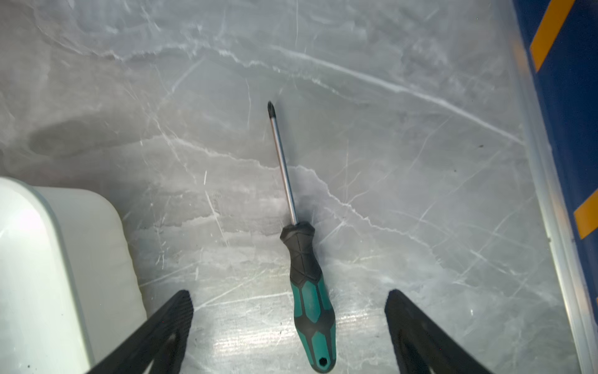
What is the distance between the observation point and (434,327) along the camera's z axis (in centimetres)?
7.4

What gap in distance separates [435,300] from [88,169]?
0.339m

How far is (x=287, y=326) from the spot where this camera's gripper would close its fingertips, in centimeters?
11.6

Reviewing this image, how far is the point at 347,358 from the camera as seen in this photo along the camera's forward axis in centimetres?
18.5

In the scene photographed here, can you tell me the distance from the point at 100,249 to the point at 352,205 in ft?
0.677

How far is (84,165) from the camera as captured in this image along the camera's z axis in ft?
0.667

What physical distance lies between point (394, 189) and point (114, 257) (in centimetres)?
24.4

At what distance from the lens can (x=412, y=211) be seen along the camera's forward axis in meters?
0.182

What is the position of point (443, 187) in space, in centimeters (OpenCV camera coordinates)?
(12.8, 0.2, 18.1)

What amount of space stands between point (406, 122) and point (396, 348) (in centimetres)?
15.9

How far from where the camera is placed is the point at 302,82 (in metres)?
0.189

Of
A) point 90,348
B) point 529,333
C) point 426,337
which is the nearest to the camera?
point 426,337

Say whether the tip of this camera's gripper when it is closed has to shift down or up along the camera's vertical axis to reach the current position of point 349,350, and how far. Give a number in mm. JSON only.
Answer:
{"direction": "down", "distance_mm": 86}

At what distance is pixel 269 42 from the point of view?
0.630 feet

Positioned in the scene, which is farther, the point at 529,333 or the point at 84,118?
the point at 84,118

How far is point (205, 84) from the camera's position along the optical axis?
196 millimetres

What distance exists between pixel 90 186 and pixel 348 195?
0.247 metres

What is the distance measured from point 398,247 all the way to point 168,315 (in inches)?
6.76

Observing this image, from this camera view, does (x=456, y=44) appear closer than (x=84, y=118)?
Yes

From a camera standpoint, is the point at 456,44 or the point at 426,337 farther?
the point at 456,44

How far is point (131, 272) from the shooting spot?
190 mm

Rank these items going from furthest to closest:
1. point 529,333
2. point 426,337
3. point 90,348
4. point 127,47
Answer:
1. point 127,47
2. point 529,333
3. point 90,348
4. point 426,337

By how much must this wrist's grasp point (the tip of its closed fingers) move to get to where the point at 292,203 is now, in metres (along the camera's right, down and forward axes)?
(-0.002, -0.035, 0.092)

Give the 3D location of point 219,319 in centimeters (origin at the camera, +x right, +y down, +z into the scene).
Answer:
(-6.9, 11.6, 19.3)

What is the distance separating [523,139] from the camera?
177mm

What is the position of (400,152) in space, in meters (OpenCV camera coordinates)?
(0.093, -0.026, 0.183)

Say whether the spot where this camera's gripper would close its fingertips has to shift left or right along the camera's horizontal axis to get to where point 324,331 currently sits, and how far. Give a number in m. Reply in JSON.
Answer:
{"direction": "right", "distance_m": 0.021}
